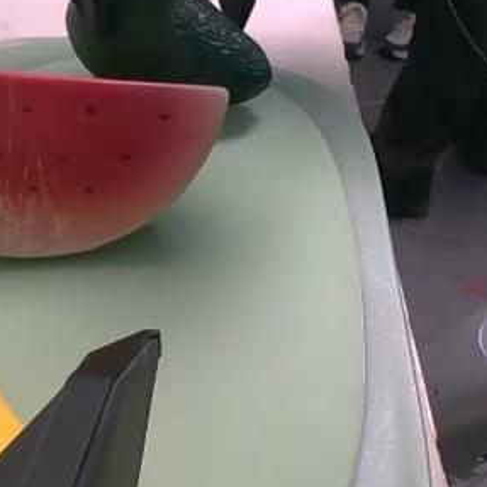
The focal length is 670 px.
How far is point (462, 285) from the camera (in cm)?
135.8
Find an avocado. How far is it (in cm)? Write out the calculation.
Location: (155, 27)
Edge pixels: (69, 11), (260, 48)
Size in the image = sqrt((260 - 69)^2 + (48 - 11)^2) = 195 px
Physical size: about 9.1 cm
Depth = focal length * physical size / size in the image = 670 * 9.1 / 195 = 31.3 cm
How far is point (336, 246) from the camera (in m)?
0.28
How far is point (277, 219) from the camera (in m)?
0.29
